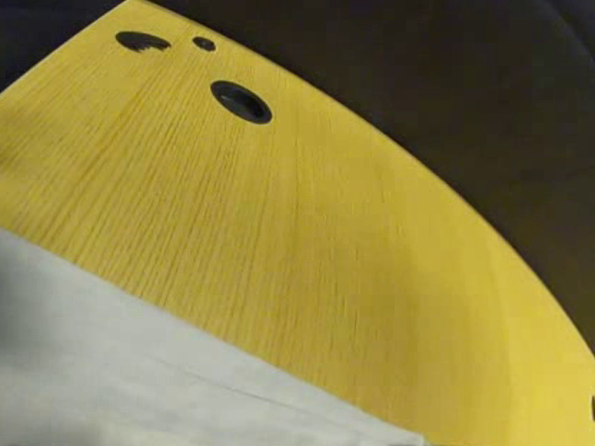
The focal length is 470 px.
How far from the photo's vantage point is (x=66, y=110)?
0.223 m

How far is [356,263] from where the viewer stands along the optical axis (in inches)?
11.64

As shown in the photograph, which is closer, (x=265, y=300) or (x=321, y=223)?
(x=265, y=300)

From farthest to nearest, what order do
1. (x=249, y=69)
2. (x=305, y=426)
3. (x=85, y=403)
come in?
(x=249, y=69) > (x=305, y=426) > (x=85, y=403)

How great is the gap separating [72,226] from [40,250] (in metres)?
0.024

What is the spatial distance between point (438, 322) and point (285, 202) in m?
0.153

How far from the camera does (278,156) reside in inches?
12.57

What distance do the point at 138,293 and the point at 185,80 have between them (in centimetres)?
21.0

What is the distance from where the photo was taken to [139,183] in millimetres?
219

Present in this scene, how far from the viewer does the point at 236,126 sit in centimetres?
31.4

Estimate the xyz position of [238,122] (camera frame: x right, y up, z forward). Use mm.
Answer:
(-38, 80, 319)

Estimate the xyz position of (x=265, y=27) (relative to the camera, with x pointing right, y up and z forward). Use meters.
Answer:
(-0.009, 0.204, 0.404)

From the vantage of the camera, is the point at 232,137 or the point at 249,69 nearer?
the point at 232,137

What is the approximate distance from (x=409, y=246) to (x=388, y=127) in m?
0.171

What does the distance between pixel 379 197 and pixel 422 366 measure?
0.504 ft

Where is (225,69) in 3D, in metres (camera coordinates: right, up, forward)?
(-0.049, 0.147, 0.373)

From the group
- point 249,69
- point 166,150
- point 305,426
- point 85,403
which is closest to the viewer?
point 85,403

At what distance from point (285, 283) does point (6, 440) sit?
16.3 centimetres

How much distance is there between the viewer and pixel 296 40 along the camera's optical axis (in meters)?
0.410

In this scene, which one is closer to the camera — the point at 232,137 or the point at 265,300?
the point at 265,300

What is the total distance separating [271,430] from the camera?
16.9 cm

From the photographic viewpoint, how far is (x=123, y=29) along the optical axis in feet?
1.093

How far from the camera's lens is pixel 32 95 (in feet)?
0.708
